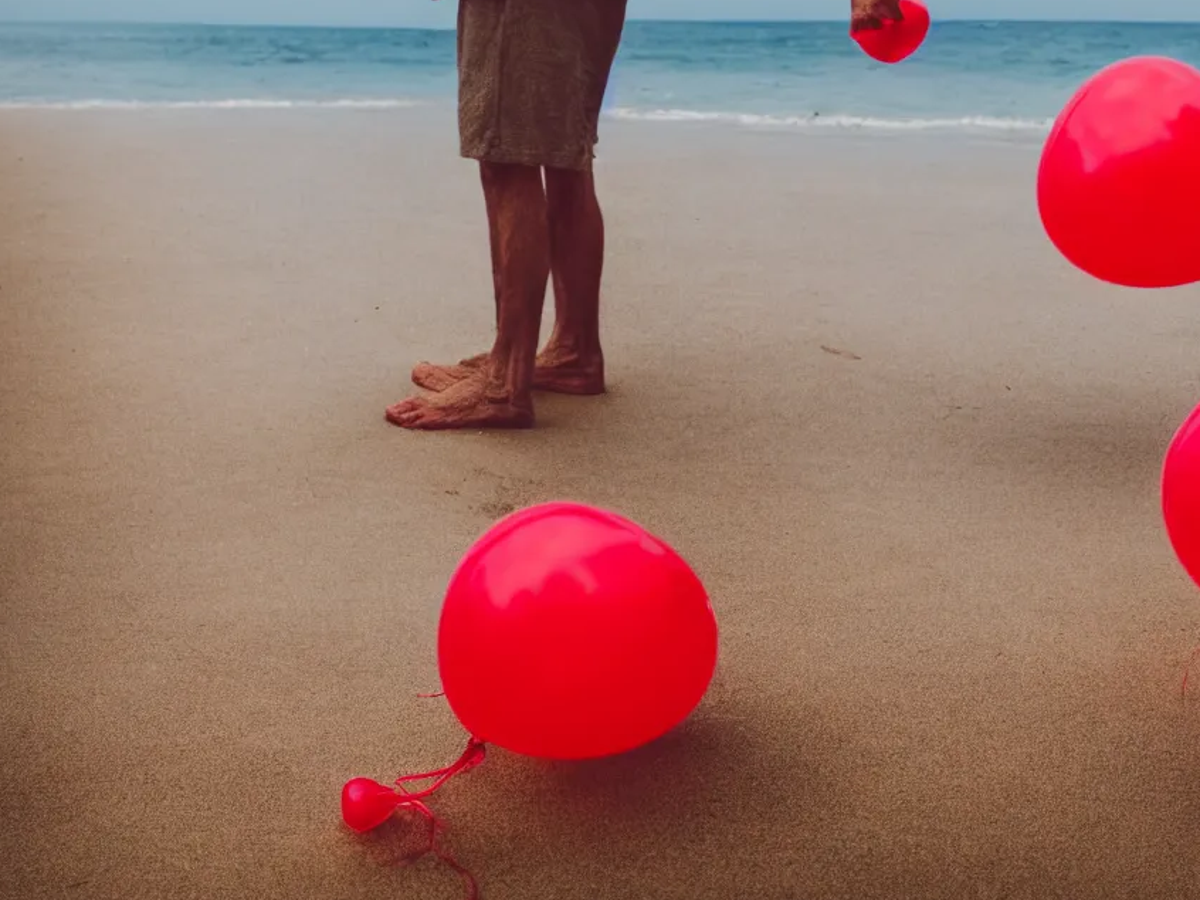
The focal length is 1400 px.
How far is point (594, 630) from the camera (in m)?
1.411
